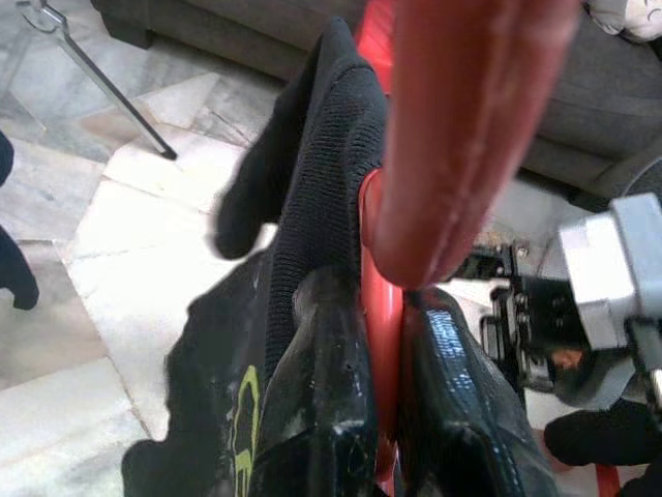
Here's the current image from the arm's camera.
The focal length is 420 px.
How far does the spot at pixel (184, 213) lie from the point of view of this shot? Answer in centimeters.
Looks like 99.1 cm.

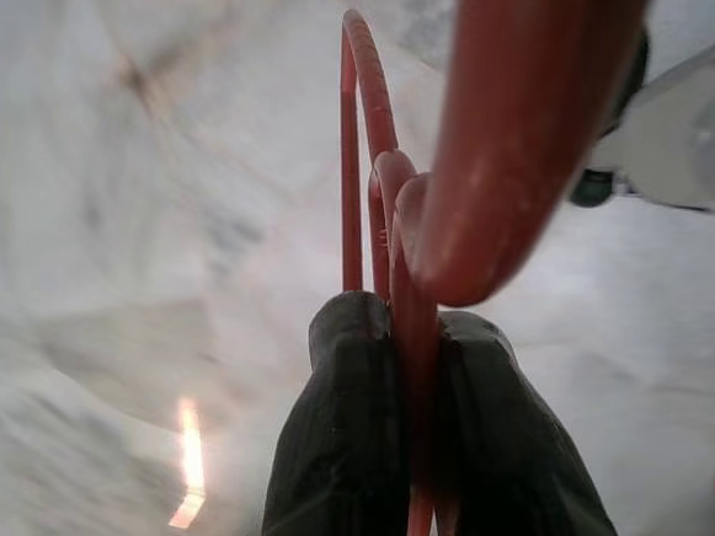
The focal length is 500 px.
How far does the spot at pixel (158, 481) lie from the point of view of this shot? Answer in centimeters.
Looks like 100.9 cm.

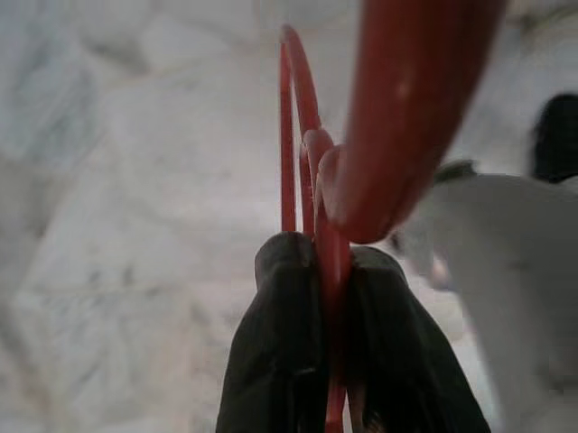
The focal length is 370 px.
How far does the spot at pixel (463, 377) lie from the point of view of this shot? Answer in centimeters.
Looks like 6.2 cm.

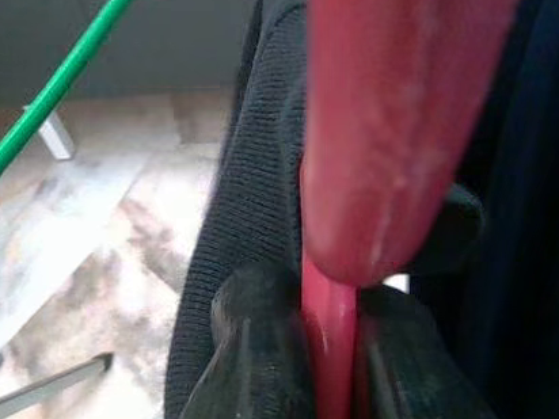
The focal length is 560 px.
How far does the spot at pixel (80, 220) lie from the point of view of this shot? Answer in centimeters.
Looks like 108.5 cm.

